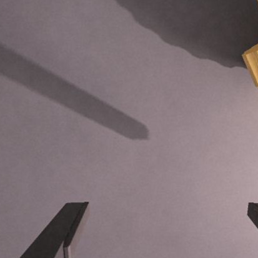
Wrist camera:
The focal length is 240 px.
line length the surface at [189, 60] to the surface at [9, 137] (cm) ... 9.3
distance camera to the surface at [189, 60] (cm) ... 10.5
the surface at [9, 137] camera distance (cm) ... 11.9
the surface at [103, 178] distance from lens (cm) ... 12.0
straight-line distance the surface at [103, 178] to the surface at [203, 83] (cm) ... 6.7
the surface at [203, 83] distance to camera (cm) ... 10.6
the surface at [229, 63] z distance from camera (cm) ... 10.4
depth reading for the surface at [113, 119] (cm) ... 11.3
